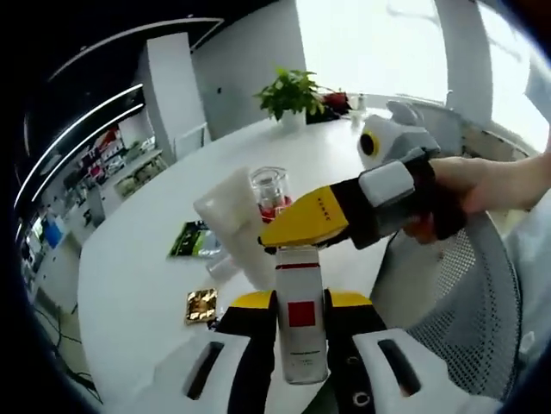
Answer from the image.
Prompt: how about the surface at (204, 122), is it farther than 600 cm from the camera
Return a boolean.
Response: False

Prompt: how about the surface at (410, 304), is it farther than 30 cm from the camera
Return a boolean.
Response: False

Prompt: how about the surface at (151, 113), is it farther than 100 cm from the camera
Return a boolean.
Response: True

Prompt: how about the surface at (245, 306), is it farther than 3 cm from the camera
Return a boolean.
Response: True

Prompt: how about the surface at (211, 71), is it farther than 90 cm from the camera
Return a boolean.
Response: True

